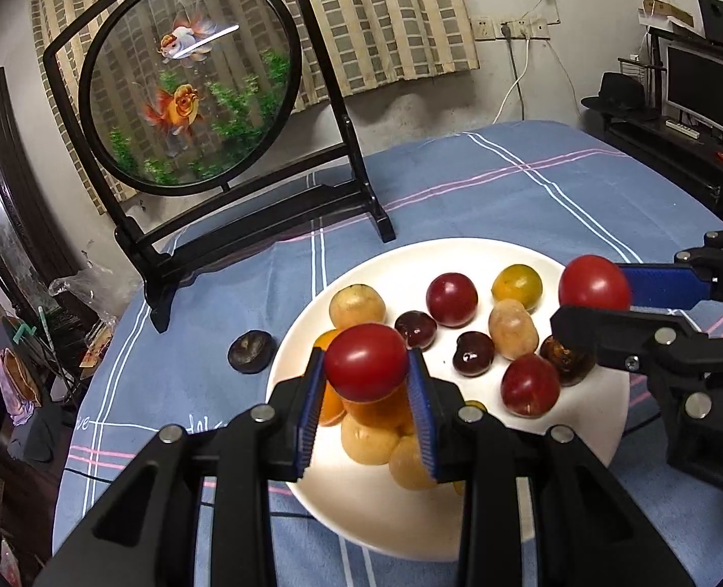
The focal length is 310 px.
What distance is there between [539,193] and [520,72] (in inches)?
34.31

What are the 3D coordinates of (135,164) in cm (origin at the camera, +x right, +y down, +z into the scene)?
(-29.1, -16.0, 29.5)

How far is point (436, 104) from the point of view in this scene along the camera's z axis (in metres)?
0.874

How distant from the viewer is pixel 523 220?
0.303 metres

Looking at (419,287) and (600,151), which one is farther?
(600,151)

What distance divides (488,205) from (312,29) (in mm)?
295

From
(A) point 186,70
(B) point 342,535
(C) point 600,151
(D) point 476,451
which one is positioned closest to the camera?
(D) point 476,451

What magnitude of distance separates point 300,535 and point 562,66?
1.424m

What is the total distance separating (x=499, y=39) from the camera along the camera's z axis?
0.709 m

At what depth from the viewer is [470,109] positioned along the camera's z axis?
34.94 inches

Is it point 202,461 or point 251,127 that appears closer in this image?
point 202,461

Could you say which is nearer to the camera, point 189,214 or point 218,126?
point 218,126

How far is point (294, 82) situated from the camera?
28.9 cm

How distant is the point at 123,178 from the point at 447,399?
1.419 feet

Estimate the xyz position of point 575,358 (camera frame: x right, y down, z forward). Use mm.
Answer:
(138, 44, 164)

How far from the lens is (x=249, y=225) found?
0.395 metres

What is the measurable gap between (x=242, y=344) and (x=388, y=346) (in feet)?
0.700

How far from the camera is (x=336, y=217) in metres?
0.438

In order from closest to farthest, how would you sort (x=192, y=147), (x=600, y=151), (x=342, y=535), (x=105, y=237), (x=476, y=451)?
1. (x=476, y=451)
2. (x=342, y=535)
3. (x=192, y=147)
4. (x=600, y=151)
5. (x=105, y=237)

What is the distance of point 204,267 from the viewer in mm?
438

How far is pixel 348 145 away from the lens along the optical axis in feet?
1.142

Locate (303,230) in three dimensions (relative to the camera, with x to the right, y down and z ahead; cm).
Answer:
(-8.3, -8.9, 43.4)

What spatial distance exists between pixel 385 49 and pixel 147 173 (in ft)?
2.528
